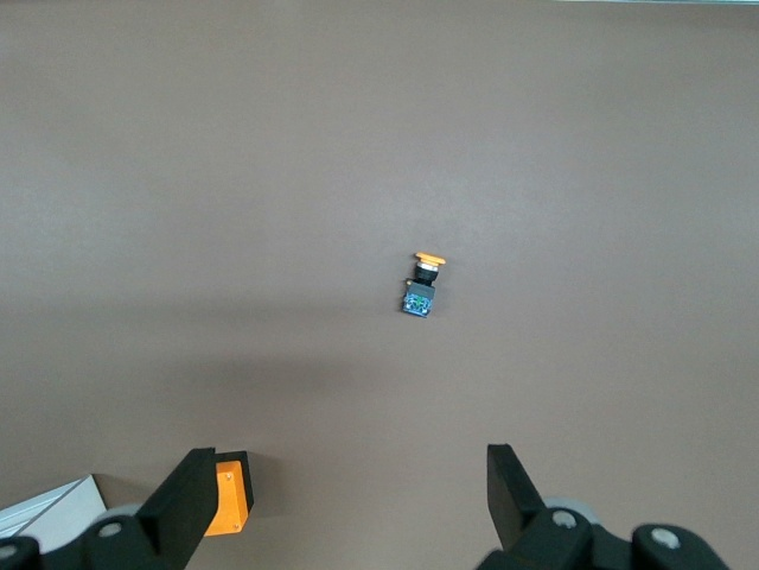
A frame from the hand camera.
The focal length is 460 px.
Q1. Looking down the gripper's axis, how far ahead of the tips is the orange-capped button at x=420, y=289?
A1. Around 0.414 meters forward.

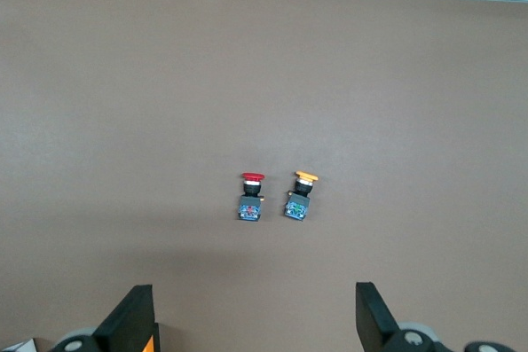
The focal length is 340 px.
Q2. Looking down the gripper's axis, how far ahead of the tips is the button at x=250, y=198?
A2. Around 0.397 meters forward.

